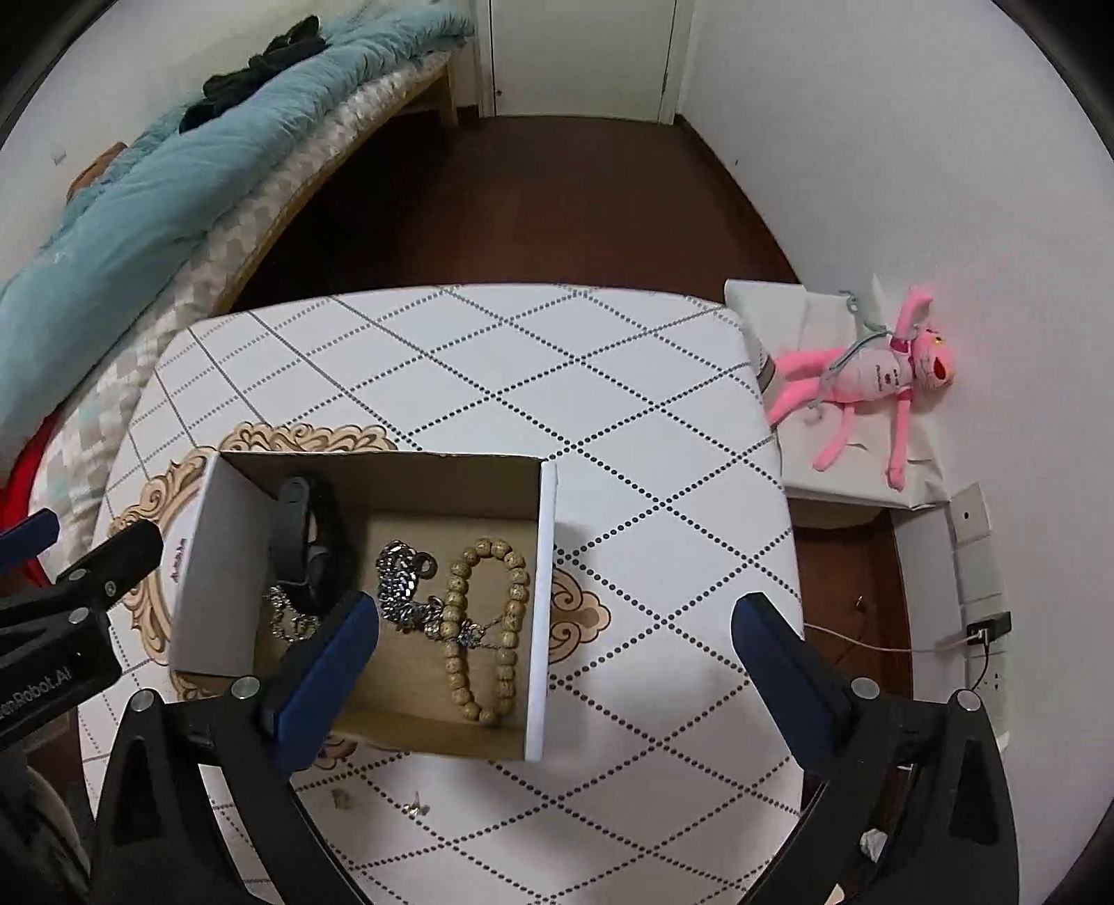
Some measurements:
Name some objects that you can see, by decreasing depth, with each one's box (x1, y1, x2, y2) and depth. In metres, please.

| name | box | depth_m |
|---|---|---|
| pink panther plush toy | [768, 288, 954, 491] | 0.555 |
| open cardboard box | [170, 451, 556, 760] | 0.215 |
| silver metal chain | [376, 540, 501, 650] | 0.214 |
| silver metal chain | [266, 584, 320, 643] | 0.200 |
| black wristwatch | [269, 475, 355, 617] | 0.179 |

